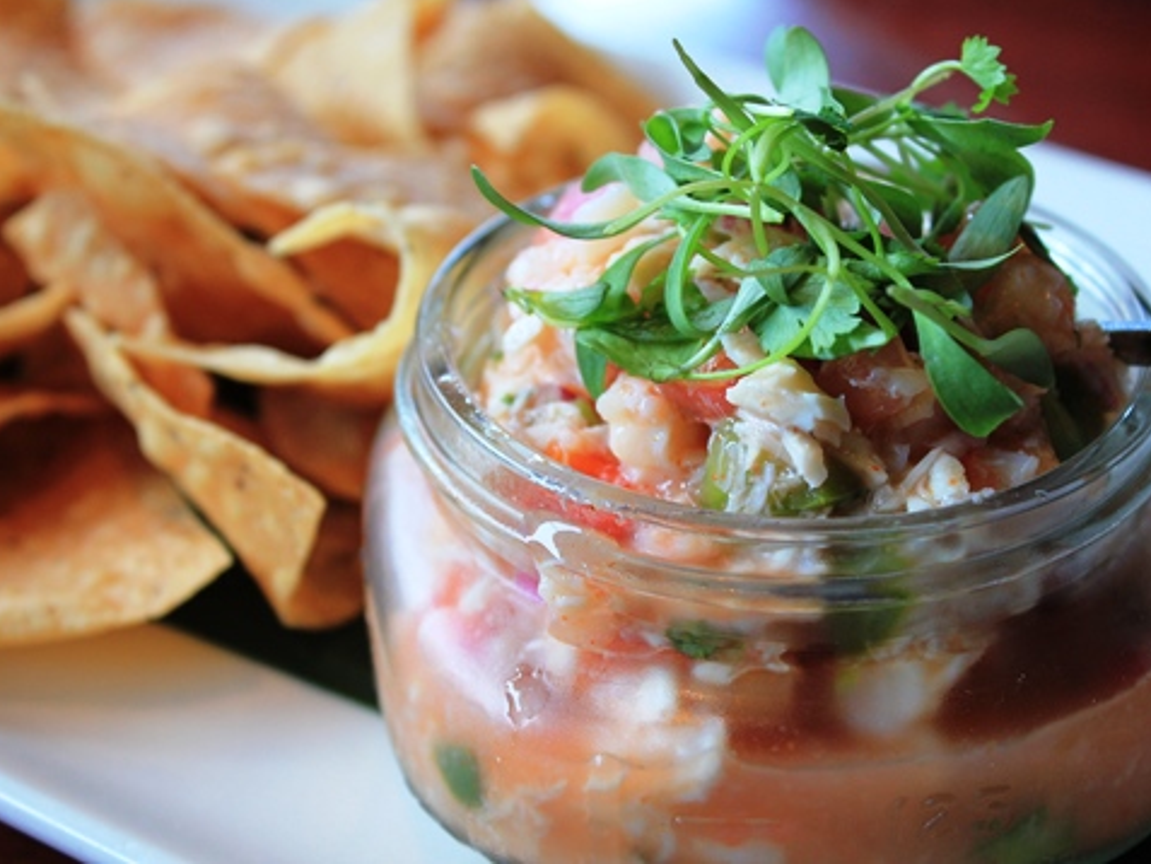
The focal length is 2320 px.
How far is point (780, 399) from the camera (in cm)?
23.8
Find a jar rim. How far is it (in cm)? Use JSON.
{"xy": [780, 529], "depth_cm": 23.6}
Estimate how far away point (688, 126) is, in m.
0.263
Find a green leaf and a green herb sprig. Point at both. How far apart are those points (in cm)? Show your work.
Green leaf: at (983, 146), depth: about 25.7 cm
Green herb sprig: at (816, 230), depth: about 24.2 cm
Gap across the image: about 2.3 cm
Depth gap = 25.7 - 24.2 = 1.5 cm
Straight-line distance = sqrt(gap across the image^2 + depth gap^2) = sqrt(2.3^2 + 1.5^2) = 2.7 cm
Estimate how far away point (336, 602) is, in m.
0.314
